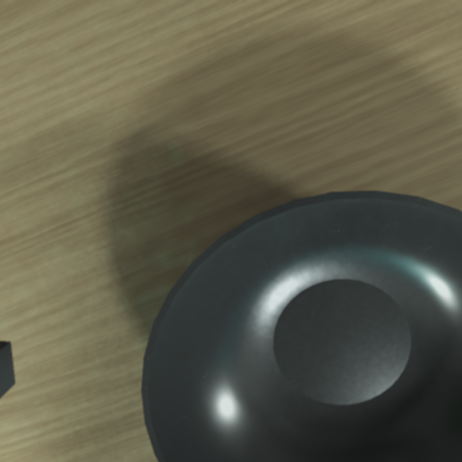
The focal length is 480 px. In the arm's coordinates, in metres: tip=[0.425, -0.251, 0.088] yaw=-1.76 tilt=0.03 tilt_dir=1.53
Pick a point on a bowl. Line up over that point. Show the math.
Bowl: at (348, 337)
Going straight down, the gripper lands at: (271, 239)
Offset right in the image ≈ 0.042 m
Offset up in the image ≈ -0.057 m
Image right, in the arm's axes = (cos(yaw), sin(yaw)) = (cos(-1.76), sin(-1.76)) = (-0.188, -0.982)
Image up, in the arm's axes = (-sin(yaw), cos(yaw)) = (0.982, -0.188)
Move = offset right * image right + offset up * image up = 0.042 * (-0.188, -0.982) + (-0.057) * (0.982, -0.188) = (-0.064, -0.031) m
New position = tip + move = (0.425, -0.251) + (-0.064, -0.031) = (0.361, -0.282) m
Length of the move = sqrt((-0.064)^2 + (-0.031)^2) = 0.071 m
Lined up already (within 0.02 m)? 0.071 >= 0.02, so no
